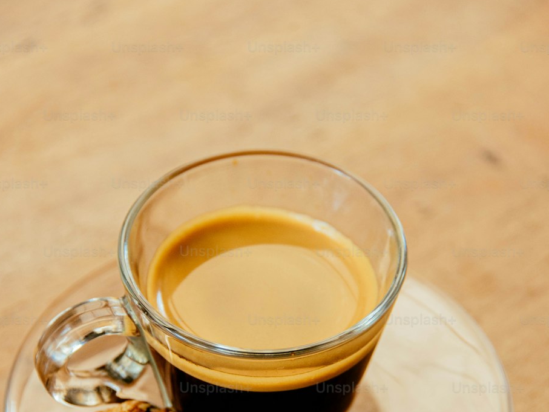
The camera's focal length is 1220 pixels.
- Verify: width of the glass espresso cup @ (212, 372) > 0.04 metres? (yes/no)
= yes
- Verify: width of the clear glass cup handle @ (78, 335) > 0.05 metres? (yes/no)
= no
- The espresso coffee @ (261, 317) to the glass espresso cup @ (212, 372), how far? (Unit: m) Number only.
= 0.023
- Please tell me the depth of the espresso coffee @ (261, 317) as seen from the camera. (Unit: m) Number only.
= 0.264
